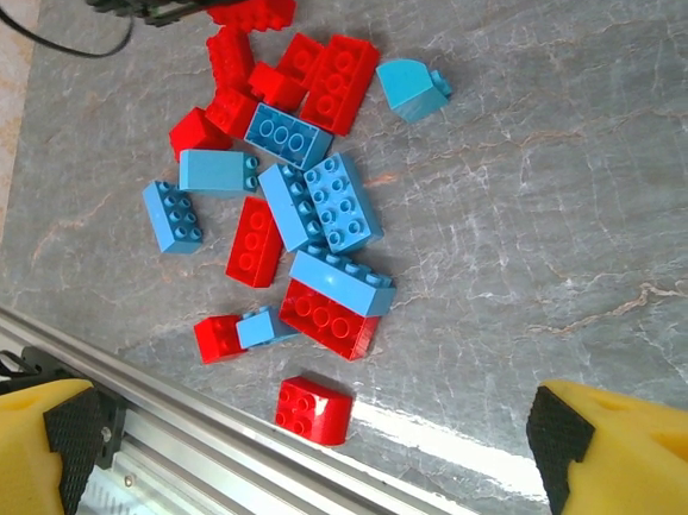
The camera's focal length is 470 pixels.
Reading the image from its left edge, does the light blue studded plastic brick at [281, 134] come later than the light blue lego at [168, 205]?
yes
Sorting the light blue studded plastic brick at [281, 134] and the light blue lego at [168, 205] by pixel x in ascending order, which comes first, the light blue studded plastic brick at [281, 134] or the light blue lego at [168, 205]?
the light blue lego
